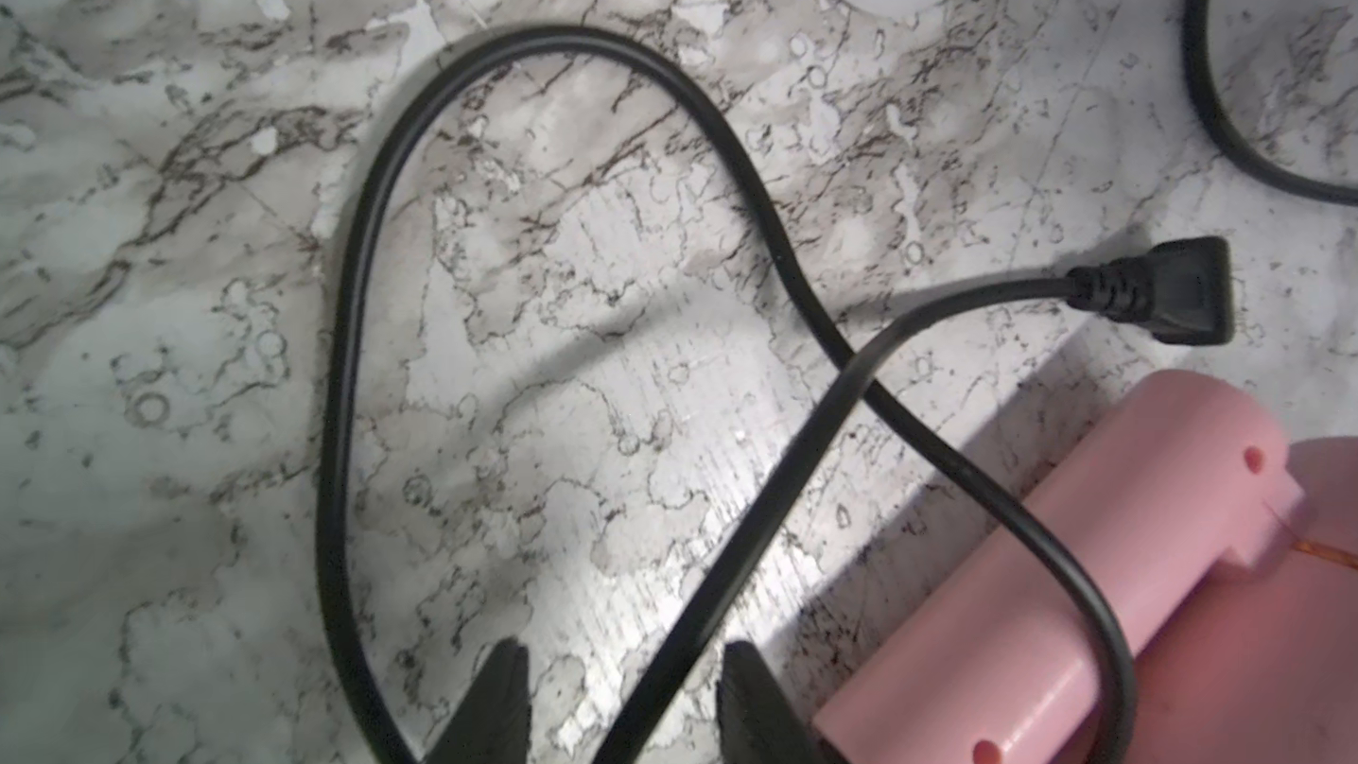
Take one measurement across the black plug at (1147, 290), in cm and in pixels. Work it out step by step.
Real size ≈ 4.0 cm
Opposite edges: (1076, 290), (1231, 290)
Apparent size = 1231 − 1076 = 155 px
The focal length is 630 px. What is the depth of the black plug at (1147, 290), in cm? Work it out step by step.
Depth = focal length × real size / apparent size = 630 × 4.0 / 155 = 16.3 cm
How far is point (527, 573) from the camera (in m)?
0.124
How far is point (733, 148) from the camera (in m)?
0.137
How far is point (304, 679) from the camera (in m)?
0.111
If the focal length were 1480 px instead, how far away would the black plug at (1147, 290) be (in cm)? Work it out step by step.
Depth = focal length × real size / apparent size = 1480 × 4.0 / 155 = 38.2 cm
